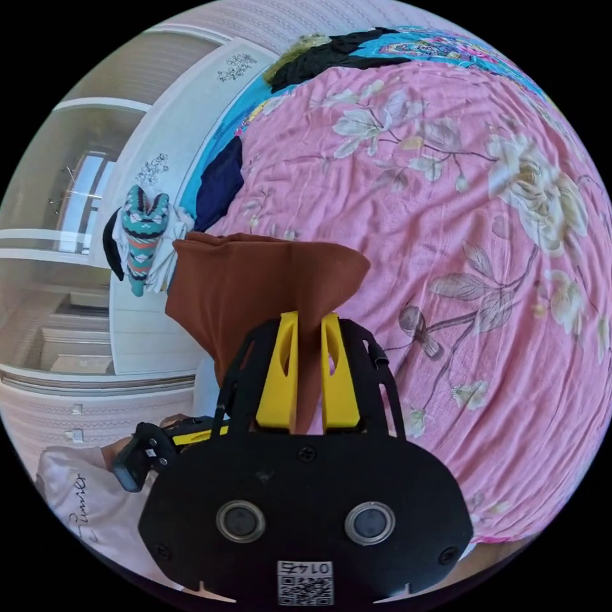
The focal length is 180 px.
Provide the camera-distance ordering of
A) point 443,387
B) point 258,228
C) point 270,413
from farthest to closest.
point 258,228 > point 443,387 > point 270,413

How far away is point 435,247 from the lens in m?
0.136

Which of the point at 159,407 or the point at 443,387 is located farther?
the point at 159,407

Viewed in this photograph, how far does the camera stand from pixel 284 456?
4.1 cm

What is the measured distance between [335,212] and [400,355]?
0.609 feet

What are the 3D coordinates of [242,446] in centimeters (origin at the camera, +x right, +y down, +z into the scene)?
(-2.0, 4.4, 4.3)

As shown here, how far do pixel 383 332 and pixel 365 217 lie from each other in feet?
0.420

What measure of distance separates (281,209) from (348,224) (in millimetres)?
129

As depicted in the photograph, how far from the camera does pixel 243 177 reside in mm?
358

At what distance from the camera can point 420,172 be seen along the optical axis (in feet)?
0.472

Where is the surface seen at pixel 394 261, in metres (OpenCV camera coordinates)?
(0.086, -0.044, 0.160)

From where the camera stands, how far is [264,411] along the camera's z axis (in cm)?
6.0

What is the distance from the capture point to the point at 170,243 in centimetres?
51.3

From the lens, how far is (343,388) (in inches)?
2.67

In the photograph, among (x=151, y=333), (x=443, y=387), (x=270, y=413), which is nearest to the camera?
(x=270, y=413)

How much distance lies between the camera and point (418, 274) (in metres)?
0.146

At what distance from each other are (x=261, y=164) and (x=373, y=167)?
0.883 ft

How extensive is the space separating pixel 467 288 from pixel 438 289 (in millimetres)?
27

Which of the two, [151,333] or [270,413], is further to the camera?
[151,333]

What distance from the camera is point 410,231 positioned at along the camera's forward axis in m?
0.152

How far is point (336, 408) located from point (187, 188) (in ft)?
3.993

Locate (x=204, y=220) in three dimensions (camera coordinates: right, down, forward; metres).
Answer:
(-0.306, -0.261, 0.457)

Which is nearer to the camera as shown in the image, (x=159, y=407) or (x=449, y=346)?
(x=449, y=346)
